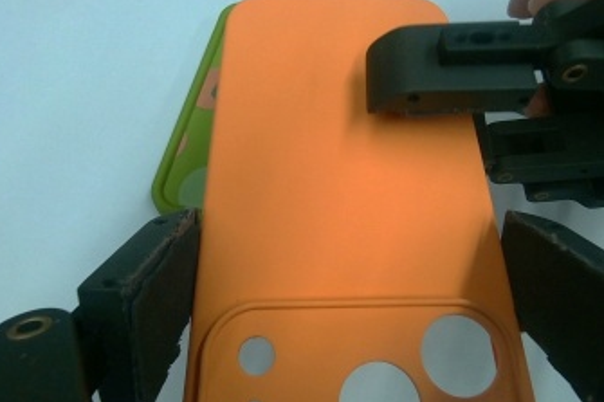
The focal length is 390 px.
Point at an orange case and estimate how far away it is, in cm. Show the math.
Location: (350, 251)
Endpoints: (207, 209), (491, 207)
Size in pixels = sqrt((491 - 207)**2 + (209 - 207)**2) = 284 px
Physical size ~ 6.5 cm
Distance from the camera = focal length * physical size / size in pixels = 390 * 6.5 / 284 = 8.9 cm
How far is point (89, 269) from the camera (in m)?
0.190
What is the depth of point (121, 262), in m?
0.066
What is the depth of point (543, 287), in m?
0.076
